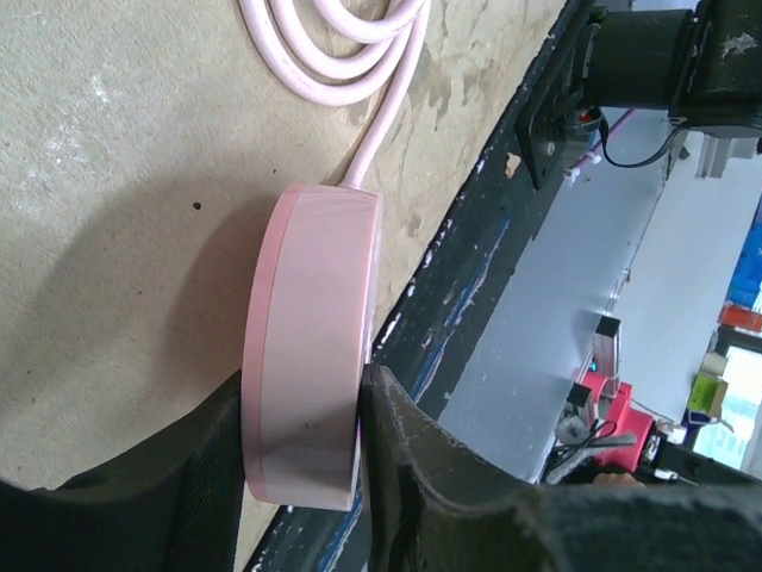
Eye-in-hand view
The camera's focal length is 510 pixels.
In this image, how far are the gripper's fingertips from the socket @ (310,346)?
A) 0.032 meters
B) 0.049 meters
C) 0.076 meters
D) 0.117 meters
A) 0.032 meters
